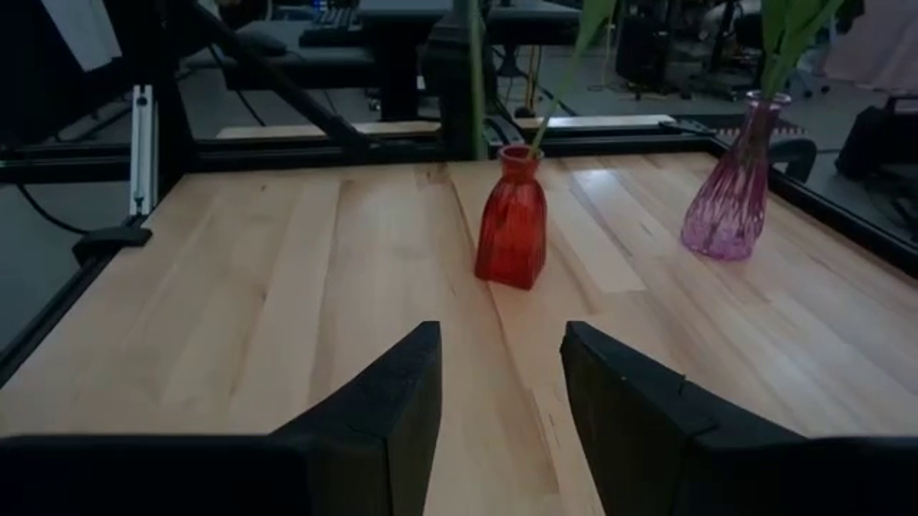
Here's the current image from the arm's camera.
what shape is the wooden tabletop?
it's a flat rectangle.

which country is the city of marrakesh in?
it's in morocco

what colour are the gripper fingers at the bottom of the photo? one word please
black

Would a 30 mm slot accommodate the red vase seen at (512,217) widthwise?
Nope

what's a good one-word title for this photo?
vases

